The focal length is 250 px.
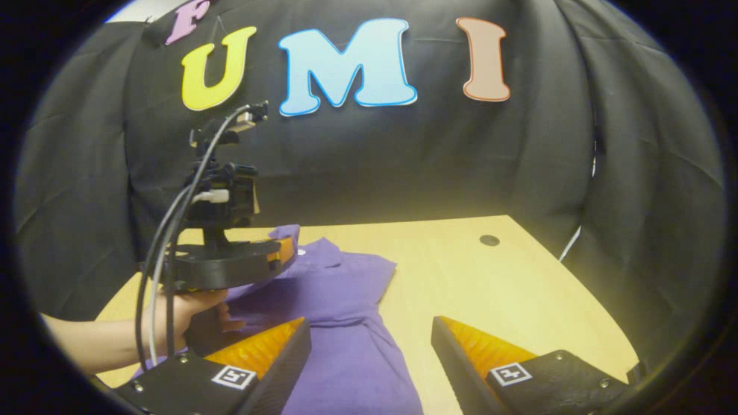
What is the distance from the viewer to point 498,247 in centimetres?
50.6

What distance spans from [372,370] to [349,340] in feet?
0.224

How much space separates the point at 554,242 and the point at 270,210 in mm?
935

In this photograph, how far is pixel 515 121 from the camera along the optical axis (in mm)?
546

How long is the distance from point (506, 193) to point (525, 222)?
129mm

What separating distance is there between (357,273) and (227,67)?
2.493 feet

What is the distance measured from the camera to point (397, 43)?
46.4cm

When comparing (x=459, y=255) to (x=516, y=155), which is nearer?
(x=459, y=255)

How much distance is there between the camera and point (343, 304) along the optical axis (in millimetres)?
361

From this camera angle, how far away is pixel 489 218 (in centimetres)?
64.6

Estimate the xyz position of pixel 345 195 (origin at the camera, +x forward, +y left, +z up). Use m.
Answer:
(0.665, 0.064, 0.038)

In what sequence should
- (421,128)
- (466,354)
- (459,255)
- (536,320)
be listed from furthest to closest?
(421,128), (459,255), (536,320), (466,354)

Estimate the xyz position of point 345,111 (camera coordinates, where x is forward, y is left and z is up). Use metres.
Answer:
(0.559, 0.061, 0.276)

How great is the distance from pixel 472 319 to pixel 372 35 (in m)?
0.736

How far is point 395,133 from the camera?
57.9cm

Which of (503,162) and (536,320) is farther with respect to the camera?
(503,162)

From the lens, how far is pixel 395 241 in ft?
1.881

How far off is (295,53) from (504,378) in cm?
73.9

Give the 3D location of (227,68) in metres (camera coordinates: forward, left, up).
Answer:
(0.516, 0.431, 0.486)

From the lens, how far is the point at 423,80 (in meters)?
0.510

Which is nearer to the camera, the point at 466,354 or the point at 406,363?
the point at 466,354

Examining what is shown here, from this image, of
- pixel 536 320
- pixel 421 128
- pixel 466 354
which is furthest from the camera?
pixel 421 128

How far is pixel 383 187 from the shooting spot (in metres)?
0.649
